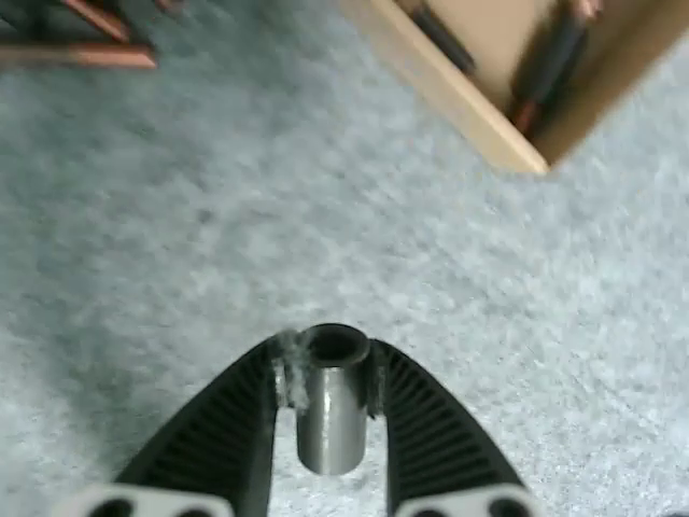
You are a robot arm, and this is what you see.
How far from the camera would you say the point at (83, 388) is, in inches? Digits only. 9.4
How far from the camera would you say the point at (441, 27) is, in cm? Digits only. 21.8
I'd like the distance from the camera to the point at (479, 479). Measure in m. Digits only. 0.082
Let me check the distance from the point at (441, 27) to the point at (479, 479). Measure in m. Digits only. 0.197
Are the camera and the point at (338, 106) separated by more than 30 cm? No
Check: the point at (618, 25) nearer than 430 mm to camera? Yes
